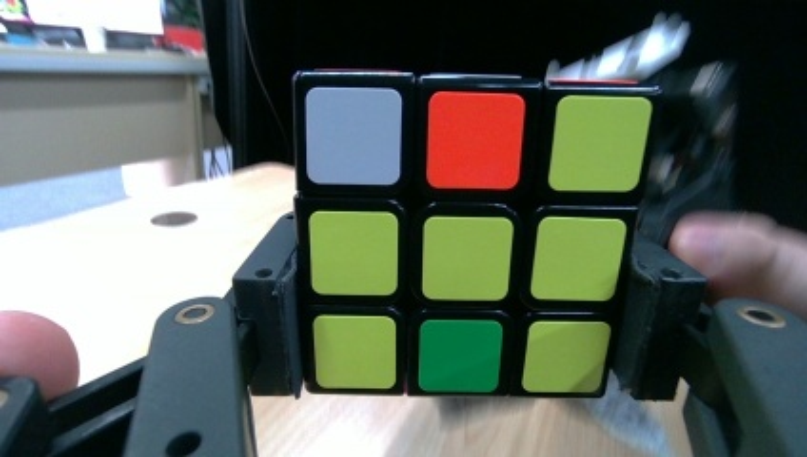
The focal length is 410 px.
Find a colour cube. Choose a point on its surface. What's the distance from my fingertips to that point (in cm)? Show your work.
Where the fingertips would meet: pixel (439, 235), depth ≈ 11.2 cm
Colour cube: pixel (472, 172), depth ≈ 7.5 cm
Forward = object depth - fingertip depth = 7.5 - 11.2 = -3.7 cm
Right of the fingertips ≈ 0.3 cm
Down from the fingertips ≈ -1.2 cm
Straight-line distance = sqrt(forward^2 + right^2 + down^2) = sqrt((-3.7)^2 + 0.3^2 + (-1.2)^2) = 3.9 cm
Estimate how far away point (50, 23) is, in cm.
146.1
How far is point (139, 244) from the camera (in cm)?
40.5
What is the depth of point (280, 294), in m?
0.073
